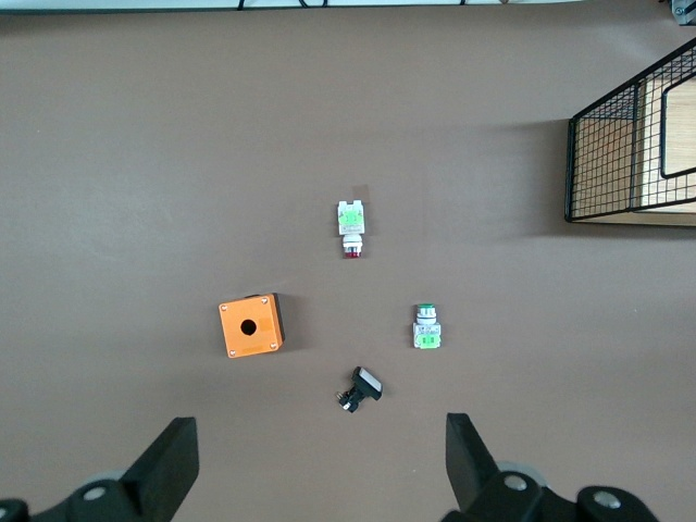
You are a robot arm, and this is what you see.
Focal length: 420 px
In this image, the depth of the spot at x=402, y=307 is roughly 0.642 m.
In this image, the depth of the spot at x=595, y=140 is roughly 0.579 m.
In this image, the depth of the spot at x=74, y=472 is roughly 0.651 m.
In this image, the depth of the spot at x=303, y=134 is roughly 0.634 m.
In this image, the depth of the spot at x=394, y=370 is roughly 0.644 m.
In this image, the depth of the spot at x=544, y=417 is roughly 0.645 m.
